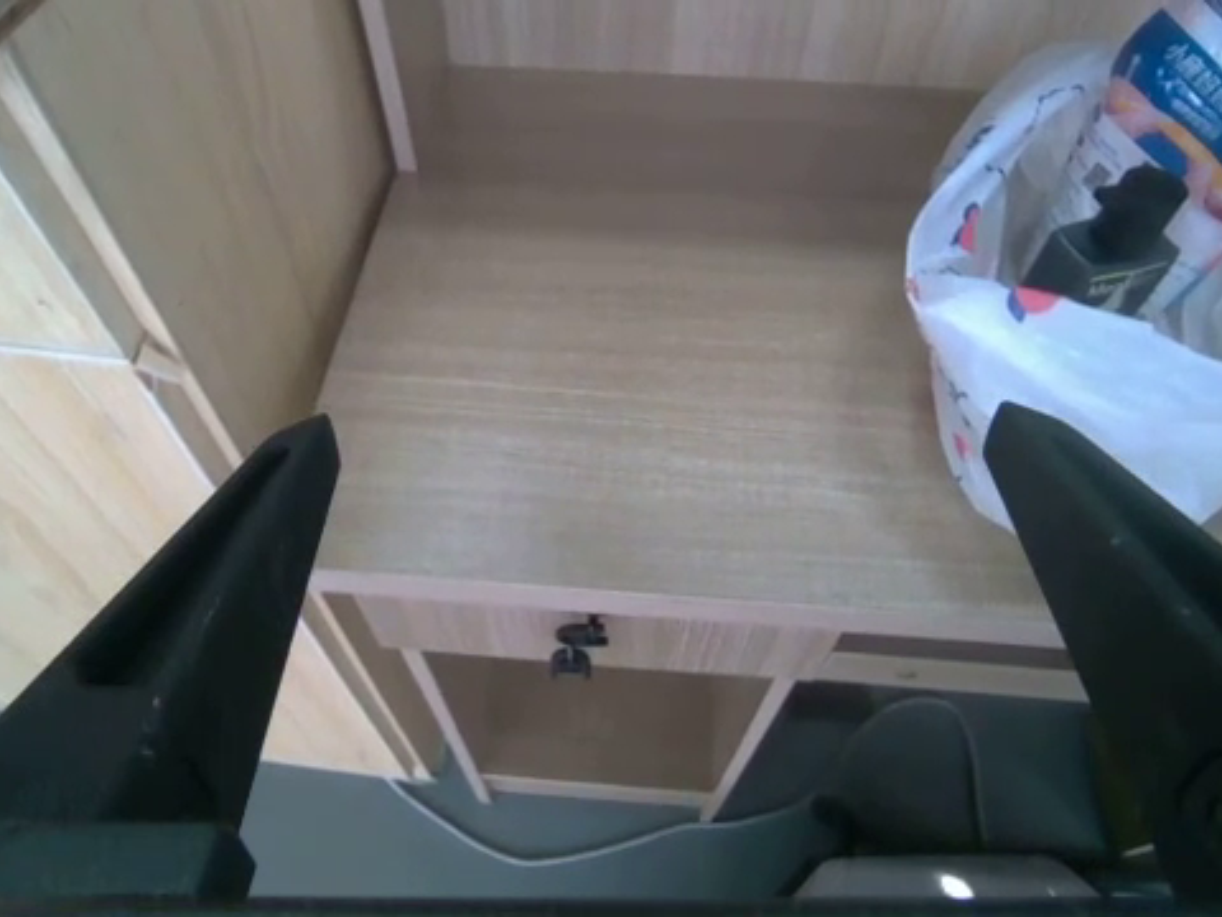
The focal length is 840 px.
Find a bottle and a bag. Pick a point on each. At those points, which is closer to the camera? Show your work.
Bottle: at (1103, 263), depth ≈ 42.3 cm
Bag: at (1200, 393), depth ≈ 36.5 cm
Compare the depths: 36.5 < 42.3
Closer: bag
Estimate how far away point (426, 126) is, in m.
0.613
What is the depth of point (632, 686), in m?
0.994
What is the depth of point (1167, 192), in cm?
40.0
